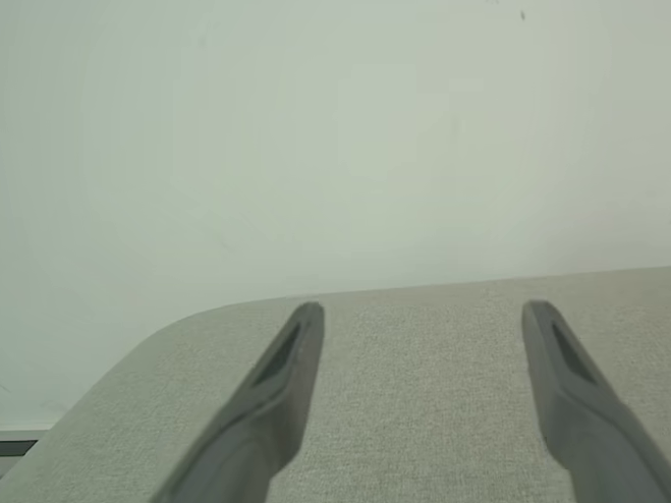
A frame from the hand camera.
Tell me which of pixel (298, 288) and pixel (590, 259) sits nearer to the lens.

pixel (590, 259)

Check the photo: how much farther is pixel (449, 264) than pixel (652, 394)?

40.7 cm

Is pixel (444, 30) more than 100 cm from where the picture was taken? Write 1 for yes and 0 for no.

0

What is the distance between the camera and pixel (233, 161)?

70.1 cm

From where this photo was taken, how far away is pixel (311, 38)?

62.8 cm

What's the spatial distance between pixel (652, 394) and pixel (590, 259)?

39.9 cm

